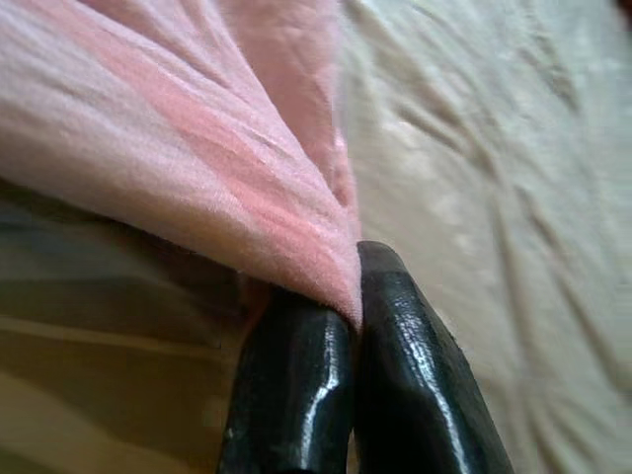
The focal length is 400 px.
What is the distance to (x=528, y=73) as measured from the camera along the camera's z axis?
38.6 cm

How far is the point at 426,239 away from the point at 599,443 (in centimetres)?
18.1

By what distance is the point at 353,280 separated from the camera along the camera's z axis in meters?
0.06

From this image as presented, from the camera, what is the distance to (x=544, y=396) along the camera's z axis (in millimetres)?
227

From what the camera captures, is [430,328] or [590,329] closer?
[430,328]

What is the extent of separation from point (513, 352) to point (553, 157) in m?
0.22

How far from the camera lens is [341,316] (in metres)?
0.06

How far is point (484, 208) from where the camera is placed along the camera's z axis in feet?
0.82

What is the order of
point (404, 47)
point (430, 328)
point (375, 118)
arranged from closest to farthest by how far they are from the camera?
point (430, 328) < point (375, 118) < point (404, 47)

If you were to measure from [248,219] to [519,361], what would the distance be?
0.727 ft

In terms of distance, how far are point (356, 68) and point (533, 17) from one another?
35.7 cm

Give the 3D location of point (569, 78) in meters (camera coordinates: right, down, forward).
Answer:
(0.300, -0.180, 0.454)

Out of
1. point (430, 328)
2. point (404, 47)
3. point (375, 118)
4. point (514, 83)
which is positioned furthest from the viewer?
point (514, 83)

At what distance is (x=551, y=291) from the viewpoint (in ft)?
0.89

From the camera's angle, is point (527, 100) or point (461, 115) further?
point (527, 100)

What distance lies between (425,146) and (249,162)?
7.43 inches

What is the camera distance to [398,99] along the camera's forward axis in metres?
0.23

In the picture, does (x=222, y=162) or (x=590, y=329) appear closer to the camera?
(x=222, y=162)

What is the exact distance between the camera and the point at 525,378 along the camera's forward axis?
0.727ft

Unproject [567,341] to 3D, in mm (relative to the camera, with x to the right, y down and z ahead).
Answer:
(171, 73, 261)

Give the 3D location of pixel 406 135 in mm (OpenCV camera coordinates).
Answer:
(54, -56, 227)

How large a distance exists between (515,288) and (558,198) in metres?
0.14

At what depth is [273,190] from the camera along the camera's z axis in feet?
0.21
